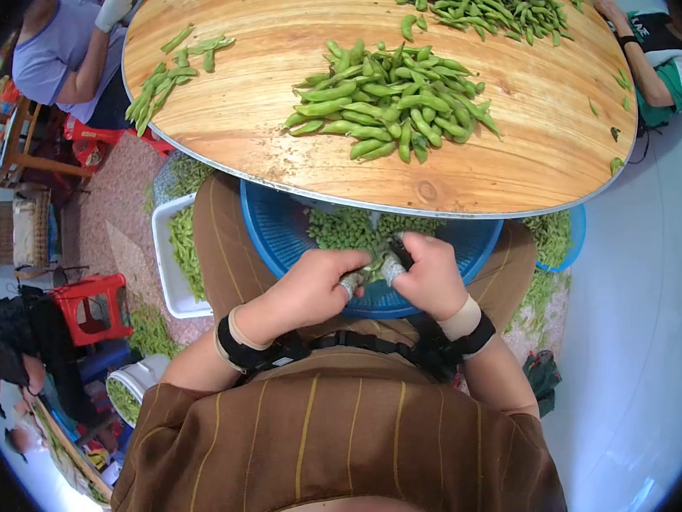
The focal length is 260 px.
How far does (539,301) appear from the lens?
37.61 inches

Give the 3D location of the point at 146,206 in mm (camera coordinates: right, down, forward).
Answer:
(-965, -238, 1024)

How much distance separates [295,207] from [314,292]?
29.5cm

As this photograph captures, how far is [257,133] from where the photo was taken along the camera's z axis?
0.779 ft

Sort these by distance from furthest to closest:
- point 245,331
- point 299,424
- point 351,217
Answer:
point 351,217 > point 245,331 > point 299,424

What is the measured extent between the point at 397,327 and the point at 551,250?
844 millimetres

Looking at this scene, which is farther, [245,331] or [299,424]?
[245,331]

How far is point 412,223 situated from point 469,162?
26.0 centimetres

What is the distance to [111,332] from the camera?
3.231ft

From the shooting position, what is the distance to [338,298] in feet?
0.838

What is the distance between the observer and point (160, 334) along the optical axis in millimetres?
1060

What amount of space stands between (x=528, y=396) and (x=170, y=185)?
1394 mm

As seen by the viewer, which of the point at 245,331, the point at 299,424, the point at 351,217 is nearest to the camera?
the point at 299,424

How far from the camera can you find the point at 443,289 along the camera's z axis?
0.858 feet

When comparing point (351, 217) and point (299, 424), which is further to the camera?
point (351, 217)

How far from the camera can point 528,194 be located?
22.6 cm

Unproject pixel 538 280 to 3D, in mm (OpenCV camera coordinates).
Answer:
(894, 120, 945)

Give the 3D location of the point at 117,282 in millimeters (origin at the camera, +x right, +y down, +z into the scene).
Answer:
(-1163, 149, 985)

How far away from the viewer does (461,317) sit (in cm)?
26.3

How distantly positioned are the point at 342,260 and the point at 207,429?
201 millimetres

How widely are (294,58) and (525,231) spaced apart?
0.423 m

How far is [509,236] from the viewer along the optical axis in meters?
0.369
